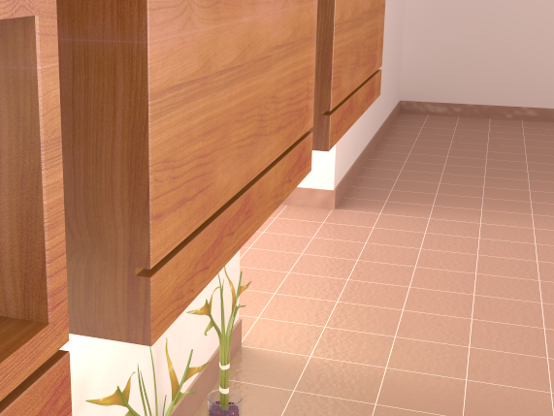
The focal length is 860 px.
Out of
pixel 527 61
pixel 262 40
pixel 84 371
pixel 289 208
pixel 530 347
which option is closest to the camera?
pixel 262 40

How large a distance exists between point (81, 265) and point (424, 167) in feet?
14.8

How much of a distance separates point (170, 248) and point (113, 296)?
89 mm

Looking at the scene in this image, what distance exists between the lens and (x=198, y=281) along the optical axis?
1139mm

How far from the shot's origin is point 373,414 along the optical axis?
2465 millimetres

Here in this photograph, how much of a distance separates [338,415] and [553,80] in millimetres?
5096

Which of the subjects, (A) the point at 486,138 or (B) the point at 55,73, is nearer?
(B) the point at 55,73

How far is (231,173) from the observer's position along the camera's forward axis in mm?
1244

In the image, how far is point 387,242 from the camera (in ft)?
12.9

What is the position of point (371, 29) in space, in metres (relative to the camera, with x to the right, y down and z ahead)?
(0.27, -0.52, 2.51)

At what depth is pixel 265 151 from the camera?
4.69 feet

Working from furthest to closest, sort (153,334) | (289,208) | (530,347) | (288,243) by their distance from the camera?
(289,208) → (288,243) → (530,347) → (153,334)

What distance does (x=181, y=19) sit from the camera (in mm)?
986

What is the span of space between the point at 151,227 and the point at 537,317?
2.48 metres

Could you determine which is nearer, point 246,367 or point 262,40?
point 262,40

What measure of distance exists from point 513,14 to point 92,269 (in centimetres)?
637

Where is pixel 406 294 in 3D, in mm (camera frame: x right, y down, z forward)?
(484, 326, 3340)

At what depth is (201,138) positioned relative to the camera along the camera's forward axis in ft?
3.60

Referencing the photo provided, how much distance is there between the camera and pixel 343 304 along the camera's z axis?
3.22 metres

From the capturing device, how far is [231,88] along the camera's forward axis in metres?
1.20

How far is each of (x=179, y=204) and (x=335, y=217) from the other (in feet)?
10.7

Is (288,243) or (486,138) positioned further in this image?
(486,138)

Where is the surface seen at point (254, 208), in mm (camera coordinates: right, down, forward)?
(-37, 0, 1395)
